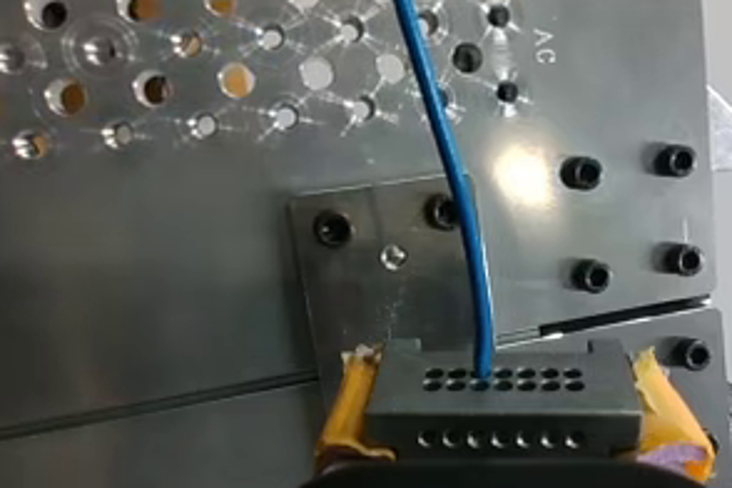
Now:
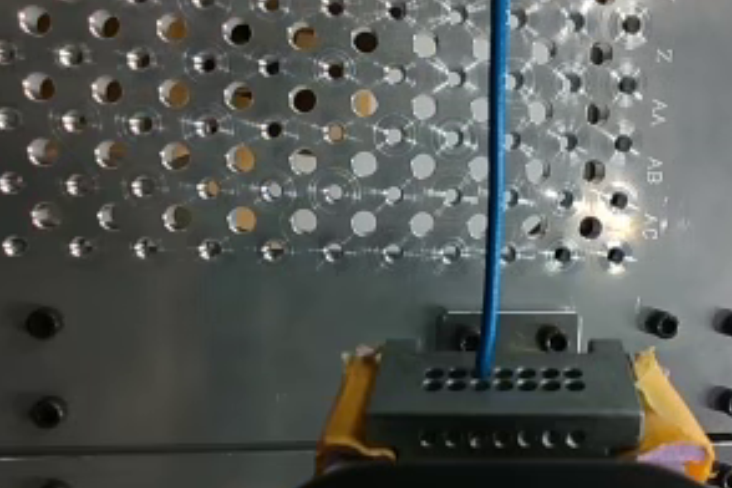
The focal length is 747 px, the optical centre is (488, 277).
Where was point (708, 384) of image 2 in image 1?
[649, 242]
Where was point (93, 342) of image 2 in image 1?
out of view
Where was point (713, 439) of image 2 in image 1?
[666, 310]
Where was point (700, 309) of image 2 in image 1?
[626, 148]
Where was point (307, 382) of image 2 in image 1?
[123, 319]
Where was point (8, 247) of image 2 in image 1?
out of view
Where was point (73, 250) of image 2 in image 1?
out of view
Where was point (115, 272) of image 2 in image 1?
out of view
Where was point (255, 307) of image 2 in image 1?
[26, 227]
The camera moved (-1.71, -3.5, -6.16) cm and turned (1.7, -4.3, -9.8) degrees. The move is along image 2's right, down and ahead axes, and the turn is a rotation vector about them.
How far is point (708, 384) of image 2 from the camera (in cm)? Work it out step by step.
Match in image 1: (649, 242)
Lens distortion: small
With the camera's turn undone = (649, 242) rotated by (-1.7, 4.3, 9.8) degrees = (710, 297)
Shift in y = 297 - 384 = -87 px
Pixels from centre = 297 - 277 = 20 px
Depth = (focal length · move down - pixels from centre · move ahead) / shift = (747 · (-3.5) - 20 · (-6.16)) / (-87) = (-2614.5 - (-123.2)) / (-87) = -2491.3 / (-87) = 28.6 cm
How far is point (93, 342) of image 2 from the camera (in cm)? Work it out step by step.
Match in image 1: out of view, so can't triangulate
Estimated depth ≈ 24.9 cm
